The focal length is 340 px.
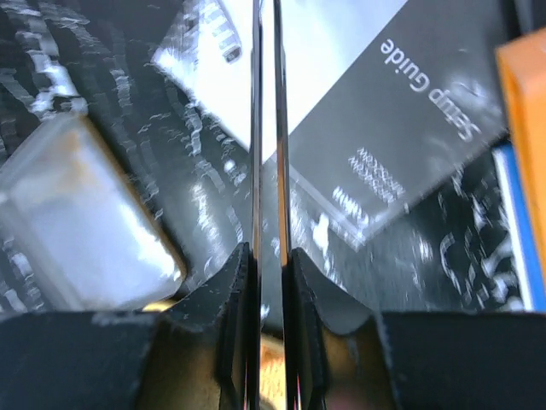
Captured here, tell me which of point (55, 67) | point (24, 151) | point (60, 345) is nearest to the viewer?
point (60, 345)

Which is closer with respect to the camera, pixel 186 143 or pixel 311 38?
pixel 311 38

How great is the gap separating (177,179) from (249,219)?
0.068 meters

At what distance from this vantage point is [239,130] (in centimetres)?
21.9

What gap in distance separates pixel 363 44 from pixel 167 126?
15.7 cm

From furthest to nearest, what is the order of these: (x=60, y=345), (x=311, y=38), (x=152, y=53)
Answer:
1. (x=152, y=53)
2. (x=311, y=38)
3. (x=60, y=345)

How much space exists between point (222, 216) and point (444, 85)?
0.179 meters

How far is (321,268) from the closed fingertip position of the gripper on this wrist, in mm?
117

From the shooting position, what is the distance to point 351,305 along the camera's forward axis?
0.081 metres

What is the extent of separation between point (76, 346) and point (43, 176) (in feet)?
1.195

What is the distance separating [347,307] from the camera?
0.258ft

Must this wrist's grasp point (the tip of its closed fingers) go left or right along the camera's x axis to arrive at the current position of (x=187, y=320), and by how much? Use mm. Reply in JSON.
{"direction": "left", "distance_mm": 17}

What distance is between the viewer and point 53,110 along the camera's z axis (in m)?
0.292

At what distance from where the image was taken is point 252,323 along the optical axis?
11.1 cm

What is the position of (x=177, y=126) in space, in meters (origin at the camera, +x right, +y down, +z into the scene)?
(-0.076, -0.063, 0.256)

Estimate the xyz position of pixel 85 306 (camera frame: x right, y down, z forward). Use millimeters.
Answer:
(-218, 111, 378)

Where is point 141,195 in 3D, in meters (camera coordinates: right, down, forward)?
(-0.119, -0.012, 0.292)

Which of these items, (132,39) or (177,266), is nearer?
(132,39)

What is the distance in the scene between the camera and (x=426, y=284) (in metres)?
0.234

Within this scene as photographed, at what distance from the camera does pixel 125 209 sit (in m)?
0.305

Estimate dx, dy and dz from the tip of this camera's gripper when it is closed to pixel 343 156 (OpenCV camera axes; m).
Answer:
(0.042, -0.051, 0.053)

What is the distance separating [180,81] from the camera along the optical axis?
0.690 feet

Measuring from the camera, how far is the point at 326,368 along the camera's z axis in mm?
61

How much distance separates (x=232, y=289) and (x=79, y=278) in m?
0.342

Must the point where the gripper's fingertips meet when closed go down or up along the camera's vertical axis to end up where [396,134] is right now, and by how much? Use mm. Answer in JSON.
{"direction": "up", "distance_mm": 61}

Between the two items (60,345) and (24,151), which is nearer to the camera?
(60,345)

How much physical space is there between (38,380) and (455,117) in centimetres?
20.1
